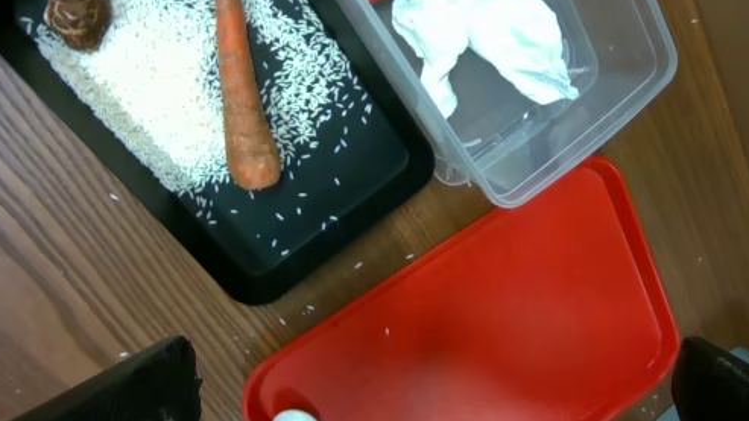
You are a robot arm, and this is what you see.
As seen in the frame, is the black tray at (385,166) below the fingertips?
no
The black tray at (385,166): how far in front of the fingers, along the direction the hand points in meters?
0.310 m
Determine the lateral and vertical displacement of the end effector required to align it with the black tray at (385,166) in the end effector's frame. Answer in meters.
0.046 m to the left, then 0.094 m down
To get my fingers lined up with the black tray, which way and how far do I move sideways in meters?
0.046 m to the left
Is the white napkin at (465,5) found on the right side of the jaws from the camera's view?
yes
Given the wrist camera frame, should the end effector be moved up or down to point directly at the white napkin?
up
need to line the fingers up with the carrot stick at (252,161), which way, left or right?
left
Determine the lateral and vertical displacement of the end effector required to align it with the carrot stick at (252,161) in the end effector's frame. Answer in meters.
0.130 m to the left, then 0.062 m down
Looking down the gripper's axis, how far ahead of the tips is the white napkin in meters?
0.327 m
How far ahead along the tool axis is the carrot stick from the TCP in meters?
0.245 m
